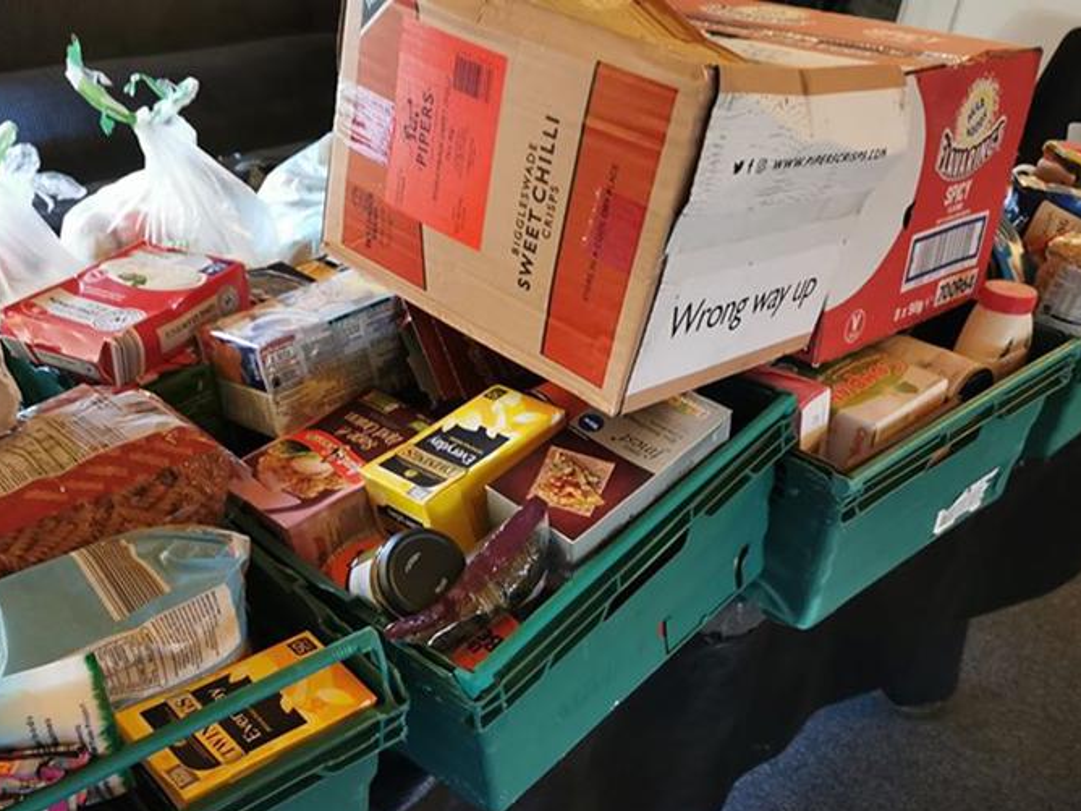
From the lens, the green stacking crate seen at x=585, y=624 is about 43.4 inches away.
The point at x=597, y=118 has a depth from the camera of 43.2 inches.
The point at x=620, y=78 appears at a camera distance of 42.1 inches.
